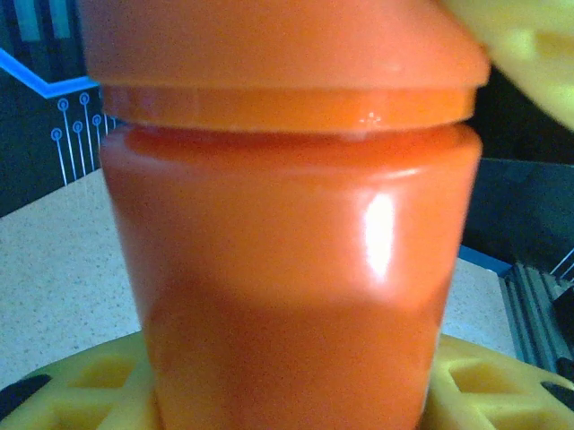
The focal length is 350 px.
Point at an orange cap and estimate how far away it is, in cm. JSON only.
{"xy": [246, 64], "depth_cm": 3.9}
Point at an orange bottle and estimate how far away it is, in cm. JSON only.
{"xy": [290, 178], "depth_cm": 4.0}
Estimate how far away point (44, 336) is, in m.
0.349
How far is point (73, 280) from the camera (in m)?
0.408
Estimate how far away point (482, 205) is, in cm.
62.8
